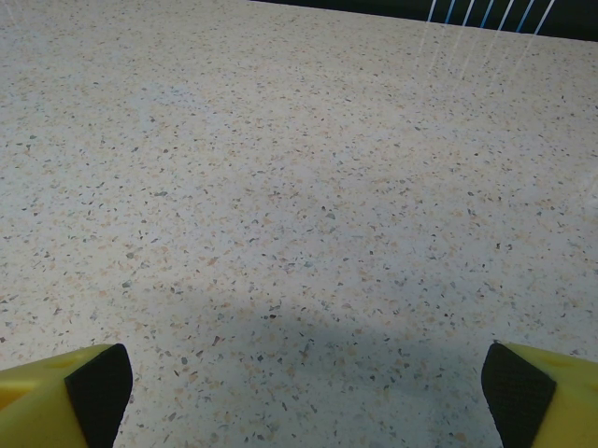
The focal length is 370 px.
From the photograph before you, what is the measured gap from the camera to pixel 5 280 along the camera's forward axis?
0.588ft

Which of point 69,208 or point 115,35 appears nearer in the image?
point 69,208

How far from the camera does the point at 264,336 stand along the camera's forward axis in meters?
0.167

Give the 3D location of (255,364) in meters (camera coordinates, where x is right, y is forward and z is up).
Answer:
(-0.020, 0.160, -0.060)

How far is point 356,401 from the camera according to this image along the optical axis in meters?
0.152

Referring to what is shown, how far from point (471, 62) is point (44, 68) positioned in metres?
0.366

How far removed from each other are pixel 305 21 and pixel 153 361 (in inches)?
13.46

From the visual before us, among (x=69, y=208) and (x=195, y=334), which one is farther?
(x=69, y=208)

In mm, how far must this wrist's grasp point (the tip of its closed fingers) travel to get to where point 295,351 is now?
74

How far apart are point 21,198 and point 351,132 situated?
0.693ft

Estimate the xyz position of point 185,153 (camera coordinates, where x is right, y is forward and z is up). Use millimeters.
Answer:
(-75, 239, 49)

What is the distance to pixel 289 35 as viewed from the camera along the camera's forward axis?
0.346 m

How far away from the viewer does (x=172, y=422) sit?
14.5 cm

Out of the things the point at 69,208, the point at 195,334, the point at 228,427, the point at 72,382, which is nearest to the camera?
the point at 72,382

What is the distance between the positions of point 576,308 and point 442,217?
0.262ft

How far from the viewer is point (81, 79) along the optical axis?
0.944ft

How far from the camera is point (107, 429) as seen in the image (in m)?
0.085

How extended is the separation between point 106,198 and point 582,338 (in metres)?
0.261

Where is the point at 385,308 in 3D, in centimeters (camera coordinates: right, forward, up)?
(4.1, 17.8, -3.9)

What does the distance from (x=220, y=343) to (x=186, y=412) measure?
30mm

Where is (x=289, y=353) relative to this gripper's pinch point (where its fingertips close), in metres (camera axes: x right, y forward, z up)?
(-0.006, 0.070, -0.021)

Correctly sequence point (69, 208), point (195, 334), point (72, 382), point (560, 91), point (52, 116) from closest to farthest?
point (72, 382) < point (195, 334) < point (69, 208) < point (52, 116) < point (560, 91)

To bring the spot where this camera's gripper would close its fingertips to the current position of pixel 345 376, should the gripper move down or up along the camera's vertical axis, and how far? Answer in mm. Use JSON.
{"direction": "down", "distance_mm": 30}

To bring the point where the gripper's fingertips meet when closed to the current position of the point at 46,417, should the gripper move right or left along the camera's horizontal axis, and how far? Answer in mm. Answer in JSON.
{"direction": "left", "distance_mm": 48}

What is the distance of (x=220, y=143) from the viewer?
24.7cm

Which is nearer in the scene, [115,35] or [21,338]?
[21,338]

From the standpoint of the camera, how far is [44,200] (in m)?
0.211
